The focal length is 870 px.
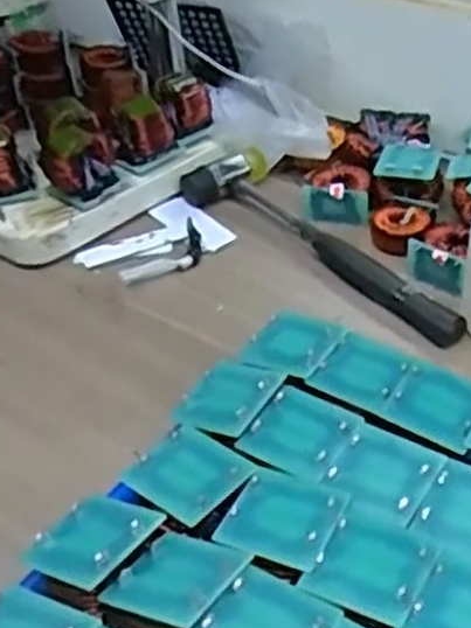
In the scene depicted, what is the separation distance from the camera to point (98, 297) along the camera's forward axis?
0.61m

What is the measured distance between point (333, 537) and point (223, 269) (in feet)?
0.96

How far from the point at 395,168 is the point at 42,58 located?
321mm

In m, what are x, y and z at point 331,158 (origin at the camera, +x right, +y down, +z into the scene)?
(0.079, -0.128, 0.698)

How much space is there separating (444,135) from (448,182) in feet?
0.30

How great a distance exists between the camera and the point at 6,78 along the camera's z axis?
75.0cm

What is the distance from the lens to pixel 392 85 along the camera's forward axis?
737 mm

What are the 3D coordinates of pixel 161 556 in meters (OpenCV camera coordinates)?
(-0.030, 0.104, 0.388)

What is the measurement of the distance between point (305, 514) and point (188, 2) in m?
0.54

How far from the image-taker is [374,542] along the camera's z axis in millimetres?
374

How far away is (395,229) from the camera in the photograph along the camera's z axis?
61.7cm

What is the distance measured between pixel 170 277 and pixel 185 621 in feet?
1.03

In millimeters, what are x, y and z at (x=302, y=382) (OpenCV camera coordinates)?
(36, 35, 456)

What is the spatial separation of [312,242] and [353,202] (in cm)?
5.3

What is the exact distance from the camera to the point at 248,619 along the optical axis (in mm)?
351

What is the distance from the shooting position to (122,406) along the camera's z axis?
528 millimetres

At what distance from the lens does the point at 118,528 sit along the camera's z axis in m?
0.39

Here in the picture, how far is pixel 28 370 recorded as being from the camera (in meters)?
0.56
